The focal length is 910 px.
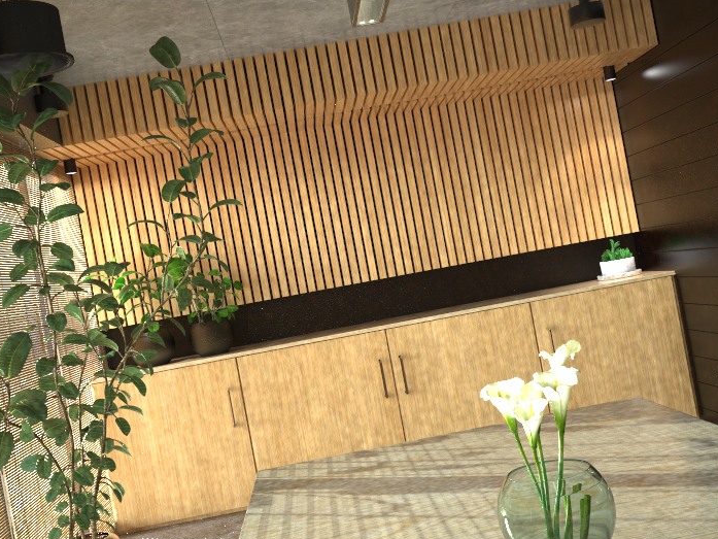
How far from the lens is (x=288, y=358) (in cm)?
744

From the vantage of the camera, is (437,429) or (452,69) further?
(437,429)

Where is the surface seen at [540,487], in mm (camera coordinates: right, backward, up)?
(437, -2203, -526)

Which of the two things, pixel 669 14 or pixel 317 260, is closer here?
pixel 669 14

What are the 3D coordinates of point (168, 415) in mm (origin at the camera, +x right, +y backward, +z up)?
(-1537, -7391, -1180)

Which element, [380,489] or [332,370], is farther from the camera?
[332,370]

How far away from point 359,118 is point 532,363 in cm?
269

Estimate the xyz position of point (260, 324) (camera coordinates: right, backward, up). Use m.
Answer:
(-0.89, -8.24, -0.49)

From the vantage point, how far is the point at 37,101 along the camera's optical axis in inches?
249

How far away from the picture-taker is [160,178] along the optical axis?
8.01m

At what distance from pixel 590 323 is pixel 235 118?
334cm

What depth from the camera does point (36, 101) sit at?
6316mm

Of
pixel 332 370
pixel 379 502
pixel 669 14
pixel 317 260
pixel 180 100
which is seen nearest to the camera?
pixel 379 502

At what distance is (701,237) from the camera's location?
6.98 m

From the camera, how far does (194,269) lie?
8.01 m

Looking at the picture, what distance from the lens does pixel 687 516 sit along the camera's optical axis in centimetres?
249

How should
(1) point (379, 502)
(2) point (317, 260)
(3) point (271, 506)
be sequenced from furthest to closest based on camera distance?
1. (2) point (317, 260)
2. (3) point (271, 506)
3. (1) point (379, 502)

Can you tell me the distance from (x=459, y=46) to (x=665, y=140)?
1839 millimetres

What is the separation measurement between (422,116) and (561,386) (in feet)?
20.2

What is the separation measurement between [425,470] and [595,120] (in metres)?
5.42

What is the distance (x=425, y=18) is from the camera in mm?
6735

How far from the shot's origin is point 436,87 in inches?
283

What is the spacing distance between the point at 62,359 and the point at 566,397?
12.3 ft
